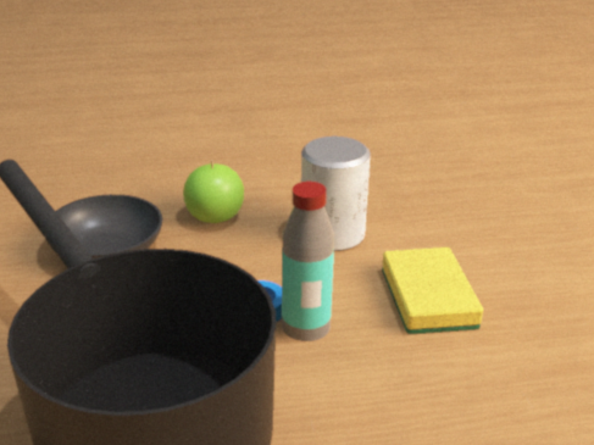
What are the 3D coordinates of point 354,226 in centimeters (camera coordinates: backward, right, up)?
(-87.9, 6.3, -0.4)

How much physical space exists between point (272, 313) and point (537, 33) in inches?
45.20

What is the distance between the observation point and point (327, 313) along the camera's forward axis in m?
0.752

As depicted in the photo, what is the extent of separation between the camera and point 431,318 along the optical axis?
759 mm

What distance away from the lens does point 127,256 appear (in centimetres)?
67.7

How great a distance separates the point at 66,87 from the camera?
1.307 meters

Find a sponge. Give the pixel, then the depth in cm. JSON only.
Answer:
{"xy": [431, 291], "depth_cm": 78.6}

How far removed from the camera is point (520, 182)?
1.037m

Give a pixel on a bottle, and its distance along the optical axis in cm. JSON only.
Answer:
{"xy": [307, 265], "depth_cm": 71.1}

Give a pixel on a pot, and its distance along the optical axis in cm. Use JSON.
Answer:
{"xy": [142, 361], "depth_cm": 72.2}

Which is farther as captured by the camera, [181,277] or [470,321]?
[470,321]

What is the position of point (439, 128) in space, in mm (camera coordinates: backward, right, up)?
(-1177, 208, 137)

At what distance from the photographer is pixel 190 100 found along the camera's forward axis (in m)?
1.261

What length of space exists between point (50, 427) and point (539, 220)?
634mm

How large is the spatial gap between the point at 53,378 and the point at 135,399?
0.072 metres

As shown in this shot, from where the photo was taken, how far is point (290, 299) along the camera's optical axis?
29.04 inches

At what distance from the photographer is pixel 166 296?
0.703 m

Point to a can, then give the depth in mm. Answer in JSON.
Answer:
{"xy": [342, 184], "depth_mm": 844}

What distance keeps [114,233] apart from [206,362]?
0.256 m
